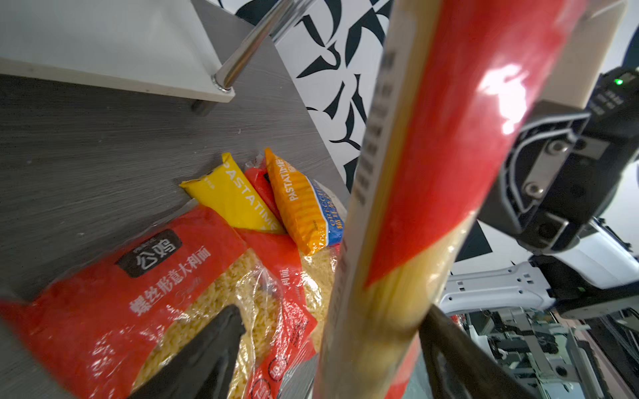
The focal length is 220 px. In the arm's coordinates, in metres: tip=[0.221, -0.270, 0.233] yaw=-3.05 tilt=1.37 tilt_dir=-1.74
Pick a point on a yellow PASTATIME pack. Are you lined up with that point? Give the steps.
Yellow PASTATIME pack: pixel (238, 203)
Going straight down, the gripper lands at: (325, 318)
Offset right in the image ≈ 0.028 m, ignoring height (the point only appears left of the landing spot because of the viewpoint)
Offset up in the image ≈ 0.188 m
Image right, in the arm's axes = (cos(yaw), sin(yaw)) = (cos(-3.05), sin(-3.05)) = (-0.996, -0.091)
Image up, in the arm's axes = (-sin(yaw), cos(yaw)) = (0.091, -0.996)
Move = offset right × image right + offset up × image up = 0.028 × (-0.996, -0.091) + 0.188 × (0.091, -0.996) = (-0.011, -0.190) m
Target = tip + move = (0.221, -0.270) + (-0.011, -0.190) = (0.210, -0.460) m
Distance to move = √((-0.011)² + (-0.190)²) = 0.190 m
Lined up (within 0.02 m)? 0.190 ≥ 0.02, so no
